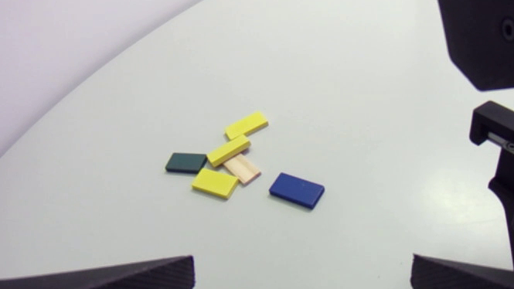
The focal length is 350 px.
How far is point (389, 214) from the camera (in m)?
0.262
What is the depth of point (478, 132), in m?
0.177
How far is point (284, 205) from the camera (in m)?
0.284
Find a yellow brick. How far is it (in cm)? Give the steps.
Pixel: (244, 127)
Endpoints: (226, 136), (264, 117)
Size in the image = √((264 − 226)² + (136 − 117)²) = 42 px
Real size ≈ 4.3 cm
Distance from the camera = focal length × real size / size in the image = 350 × 4.3 / 42 = 35.8 cm
